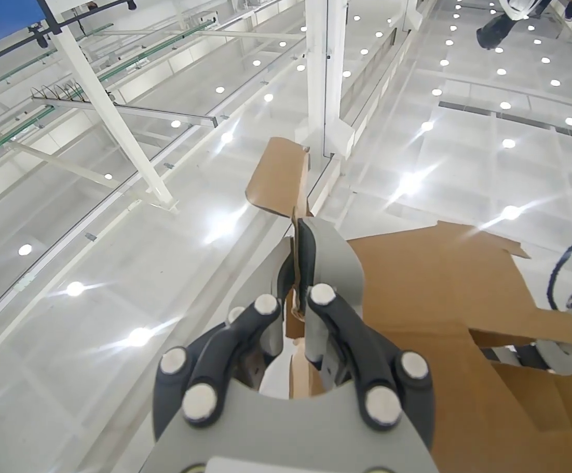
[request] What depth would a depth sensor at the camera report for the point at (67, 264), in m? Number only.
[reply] 3.55
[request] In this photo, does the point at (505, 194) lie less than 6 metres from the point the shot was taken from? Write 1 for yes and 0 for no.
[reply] 1
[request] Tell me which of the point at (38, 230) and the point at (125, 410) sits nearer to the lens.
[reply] point at (125, 410)
